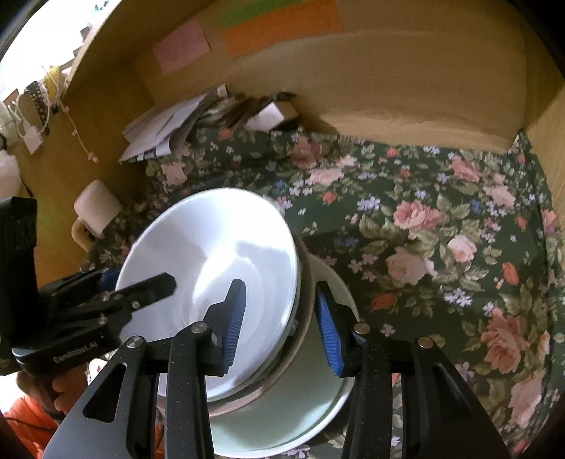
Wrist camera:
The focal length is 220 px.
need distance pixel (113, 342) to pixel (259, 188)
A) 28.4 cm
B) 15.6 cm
A
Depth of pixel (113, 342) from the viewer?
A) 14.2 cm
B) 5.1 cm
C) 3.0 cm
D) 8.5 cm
D
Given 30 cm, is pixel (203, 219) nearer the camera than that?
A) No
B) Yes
B
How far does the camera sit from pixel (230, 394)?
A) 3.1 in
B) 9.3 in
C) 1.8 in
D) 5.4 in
A
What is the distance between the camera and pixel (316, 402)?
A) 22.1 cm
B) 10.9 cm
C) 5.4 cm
B
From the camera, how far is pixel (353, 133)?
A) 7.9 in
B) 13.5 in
B
